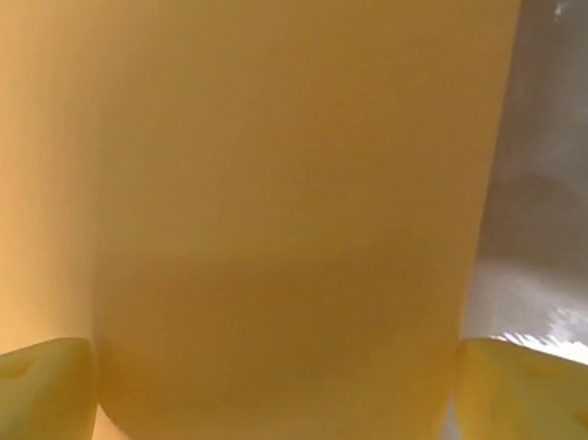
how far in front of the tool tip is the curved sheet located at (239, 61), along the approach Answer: about 14 millimetres
